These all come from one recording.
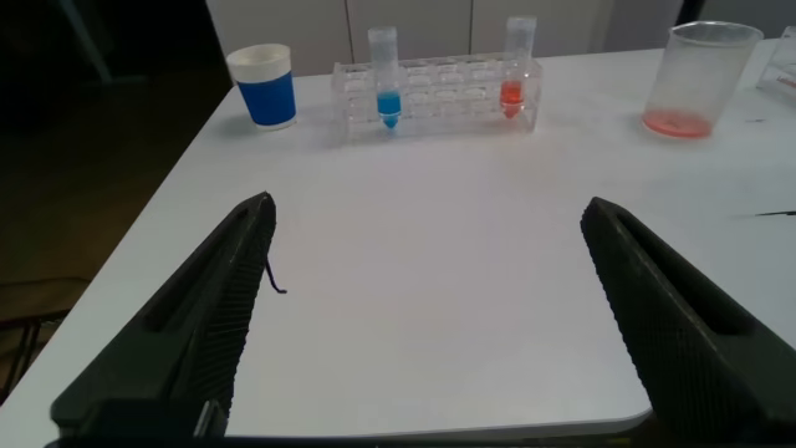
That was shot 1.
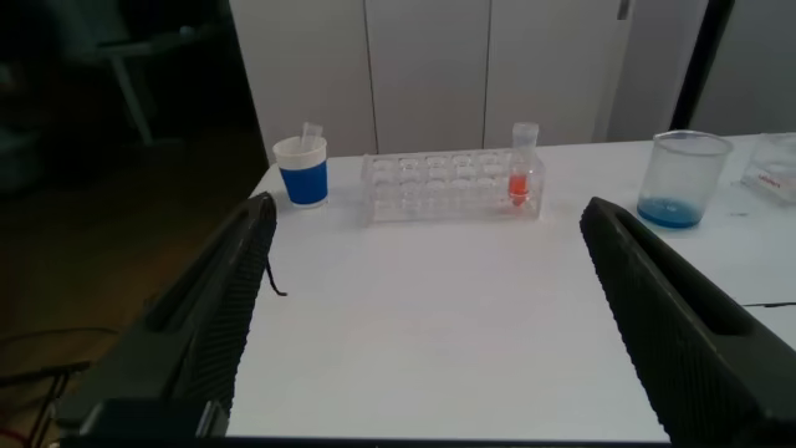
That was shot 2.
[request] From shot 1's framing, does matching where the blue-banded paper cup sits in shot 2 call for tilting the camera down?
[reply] no
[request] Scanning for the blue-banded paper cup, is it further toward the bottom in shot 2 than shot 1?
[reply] yes
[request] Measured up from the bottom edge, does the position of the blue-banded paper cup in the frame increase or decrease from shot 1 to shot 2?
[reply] decrease
